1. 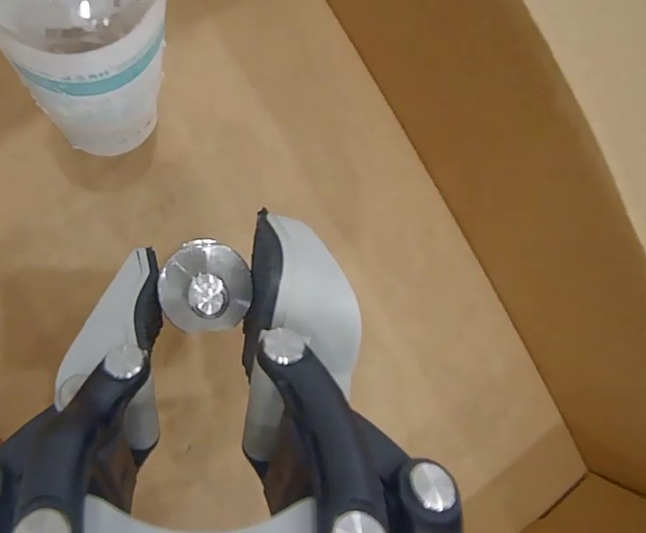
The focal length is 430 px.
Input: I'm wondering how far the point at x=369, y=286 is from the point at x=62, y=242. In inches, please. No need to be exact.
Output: 5 inches.
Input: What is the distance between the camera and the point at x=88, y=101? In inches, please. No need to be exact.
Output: 4 inches.
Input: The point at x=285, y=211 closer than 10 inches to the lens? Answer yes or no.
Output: Yes.
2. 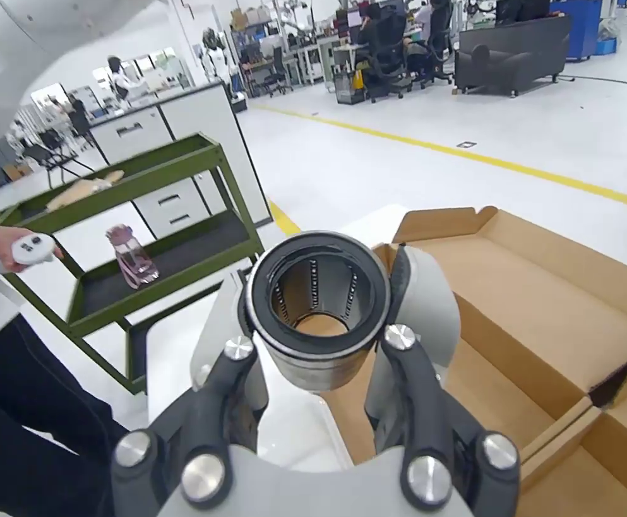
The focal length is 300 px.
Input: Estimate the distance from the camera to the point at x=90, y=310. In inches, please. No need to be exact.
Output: 39 inches.
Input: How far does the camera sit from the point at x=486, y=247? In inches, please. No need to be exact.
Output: 19 inches.
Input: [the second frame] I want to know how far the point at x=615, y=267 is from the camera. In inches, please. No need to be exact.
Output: 15 inches.
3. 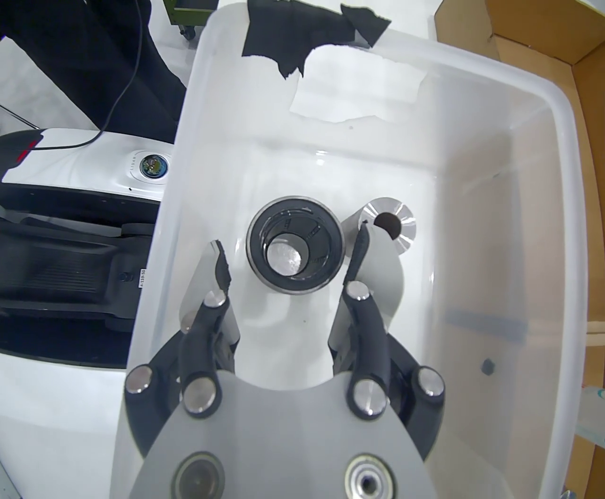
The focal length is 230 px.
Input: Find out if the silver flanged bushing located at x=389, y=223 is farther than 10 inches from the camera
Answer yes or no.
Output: No.
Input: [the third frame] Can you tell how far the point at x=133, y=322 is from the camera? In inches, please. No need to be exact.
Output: 19 inches.
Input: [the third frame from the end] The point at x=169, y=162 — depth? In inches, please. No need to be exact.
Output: 6 inches.
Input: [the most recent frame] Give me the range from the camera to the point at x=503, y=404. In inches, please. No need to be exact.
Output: 5 inches.
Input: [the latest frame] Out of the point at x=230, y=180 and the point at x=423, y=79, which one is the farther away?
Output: The point at x=230, y=180.
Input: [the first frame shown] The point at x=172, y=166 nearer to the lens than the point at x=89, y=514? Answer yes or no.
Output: No.
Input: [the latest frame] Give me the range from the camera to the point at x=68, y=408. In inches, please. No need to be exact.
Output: 14 inches.
